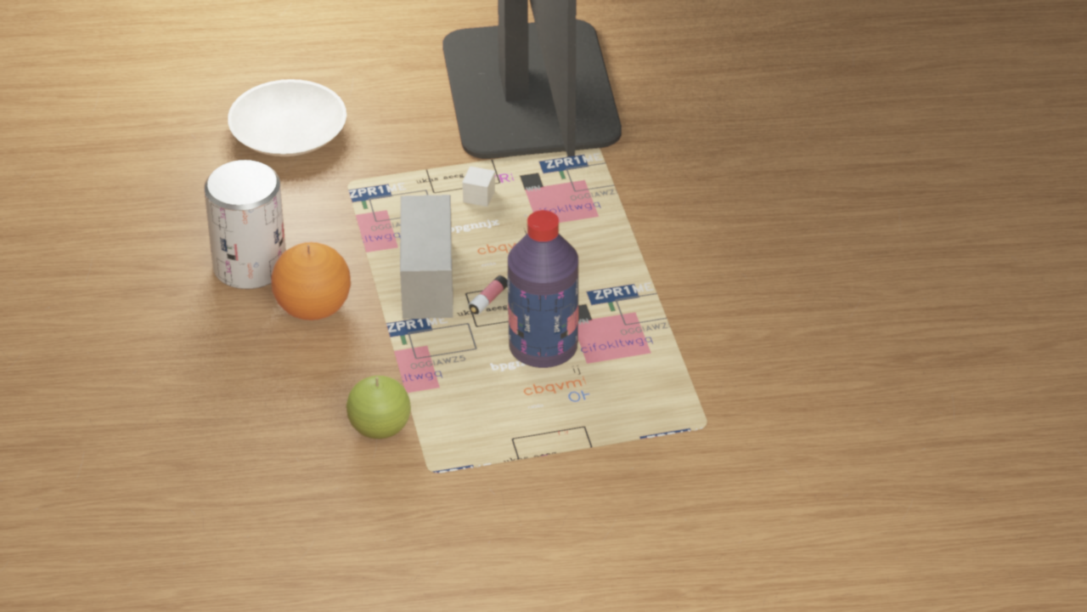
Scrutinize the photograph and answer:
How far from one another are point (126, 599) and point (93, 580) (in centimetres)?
3.9

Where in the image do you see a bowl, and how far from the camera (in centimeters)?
(287, 117), 294.7 centimeters

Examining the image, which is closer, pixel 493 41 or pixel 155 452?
pixel 155 452

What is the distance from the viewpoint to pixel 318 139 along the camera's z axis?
291.8cm

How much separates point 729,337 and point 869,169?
299 mm

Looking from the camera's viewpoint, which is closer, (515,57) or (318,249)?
(318,249)

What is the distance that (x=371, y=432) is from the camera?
2.57m

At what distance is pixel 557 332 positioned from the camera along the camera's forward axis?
8.660 ft

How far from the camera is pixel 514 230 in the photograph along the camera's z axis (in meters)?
2.82

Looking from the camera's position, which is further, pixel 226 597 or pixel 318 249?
pixel 318 249

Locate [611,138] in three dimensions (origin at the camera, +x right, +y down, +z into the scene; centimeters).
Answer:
(7.1, -17.5, 291.1)

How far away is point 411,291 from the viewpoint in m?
2.69

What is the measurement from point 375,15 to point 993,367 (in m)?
0.84

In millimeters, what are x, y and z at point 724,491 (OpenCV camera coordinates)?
(166, 170, 2546)

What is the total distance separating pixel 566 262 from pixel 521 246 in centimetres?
4.4

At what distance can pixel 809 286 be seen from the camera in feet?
9.04

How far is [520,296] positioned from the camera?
2.61 meters

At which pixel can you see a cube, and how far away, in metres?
(478, 186), 2.829 metres

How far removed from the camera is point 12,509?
253.1 centimetres
